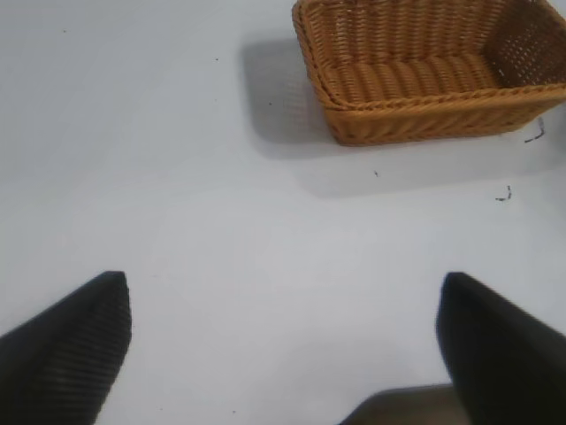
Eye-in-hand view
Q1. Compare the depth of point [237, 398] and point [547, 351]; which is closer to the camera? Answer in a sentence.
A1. Pretty sure it's point [547, 351].

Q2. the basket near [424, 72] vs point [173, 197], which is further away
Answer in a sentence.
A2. The basket near [424, 72] is further away.

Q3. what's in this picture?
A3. an empty brown woven basket sits near the top right of a white surface with a few small dark marks, and dark blurry gripper fingers show at the lower left and right.

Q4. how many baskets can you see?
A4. there's one basket.

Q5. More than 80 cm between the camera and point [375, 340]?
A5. No

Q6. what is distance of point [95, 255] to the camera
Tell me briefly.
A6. Roughly 36.9 cm.

